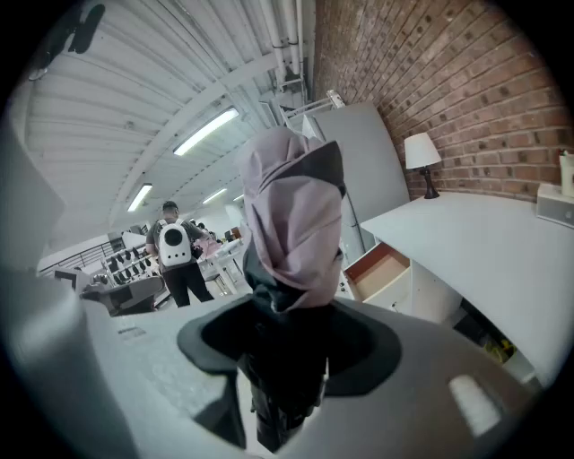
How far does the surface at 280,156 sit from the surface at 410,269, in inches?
24.6 in
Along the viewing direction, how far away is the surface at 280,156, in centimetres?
8.3 cm
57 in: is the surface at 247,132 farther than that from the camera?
yes
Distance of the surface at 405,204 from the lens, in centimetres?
65.1 cm
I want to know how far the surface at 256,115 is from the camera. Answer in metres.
2.162 m
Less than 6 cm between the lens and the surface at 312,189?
no
